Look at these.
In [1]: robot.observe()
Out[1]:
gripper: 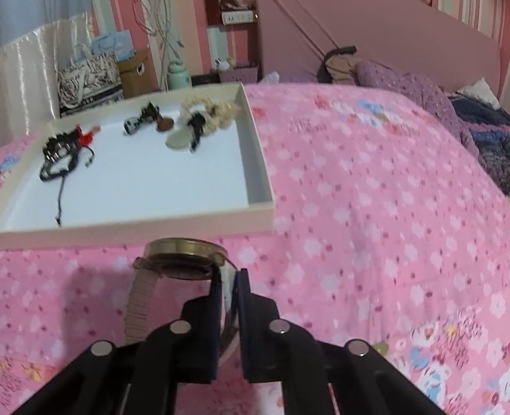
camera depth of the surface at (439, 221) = 20.6 centimeters
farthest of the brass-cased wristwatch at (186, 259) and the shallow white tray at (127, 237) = the shallow white tray
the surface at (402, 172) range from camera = 24.9 centimeters
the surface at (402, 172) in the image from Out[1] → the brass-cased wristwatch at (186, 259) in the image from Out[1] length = 24.8 centimeters
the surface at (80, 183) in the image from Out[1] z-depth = 25.5 centimeters
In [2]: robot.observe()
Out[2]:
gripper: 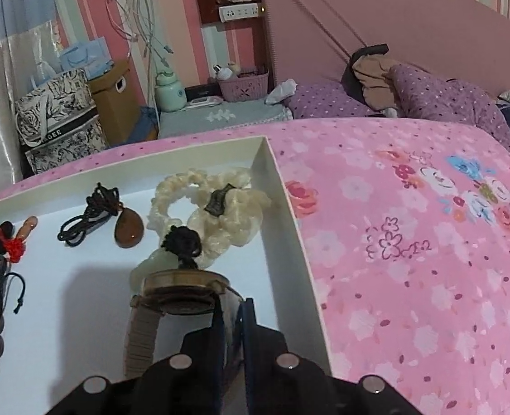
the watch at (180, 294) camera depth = 10.5 centimeters
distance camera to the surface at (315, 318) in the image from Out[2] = 11.5 centimeters
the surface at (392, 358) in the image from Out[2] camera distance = 11.8 centimeters
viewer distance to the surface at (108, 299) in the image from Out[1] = 16.7 centimeters
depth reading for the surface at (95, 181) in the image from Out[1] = 25.6 centimeters
